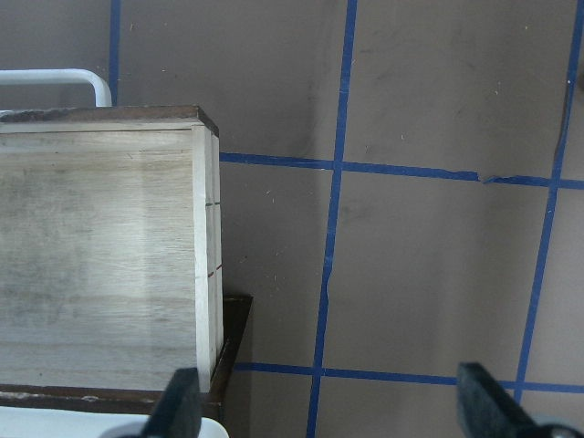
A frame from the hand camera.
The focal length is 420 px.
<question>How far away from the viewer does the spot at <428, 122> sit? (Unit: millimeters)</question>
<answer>Somewhere near 451mm.</answer>
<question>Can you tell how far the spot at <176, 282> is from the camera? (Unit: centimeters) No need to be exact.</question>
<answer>Close to 35cm.</answer>
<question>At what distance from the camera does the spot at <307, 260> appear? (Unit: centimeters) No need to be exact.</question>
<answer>47cm.</answer>
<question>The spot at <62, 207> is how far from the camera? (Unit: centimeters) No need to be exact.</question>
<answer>About 35cm from the camera.</answer>
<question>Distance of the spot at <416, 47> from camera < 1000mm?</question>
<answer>yep</answer>
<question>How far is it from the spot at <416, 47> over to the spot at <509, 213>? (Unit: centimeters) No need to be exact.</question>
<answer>Just about 20cm.</answer>
